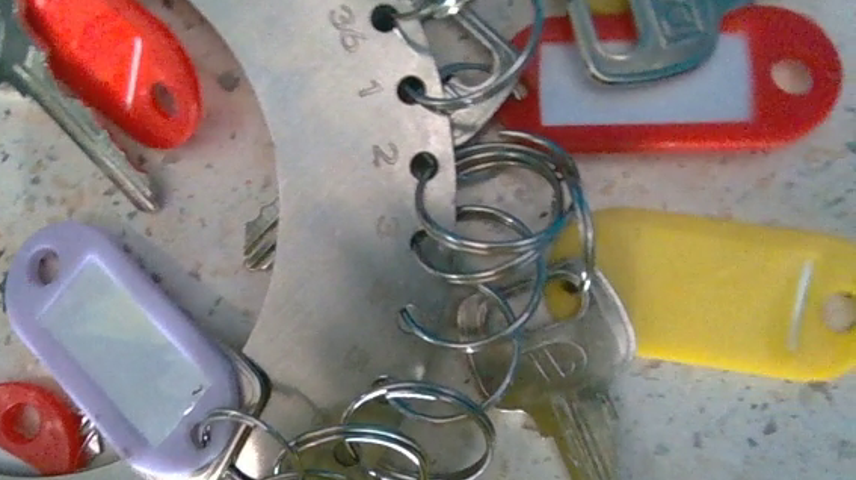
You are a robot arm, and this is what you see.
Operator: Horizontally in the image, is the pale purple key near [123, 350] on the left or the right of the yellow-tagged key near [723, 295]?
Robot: left
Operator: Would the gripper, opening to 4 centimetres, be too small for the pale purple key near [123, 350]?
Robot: No
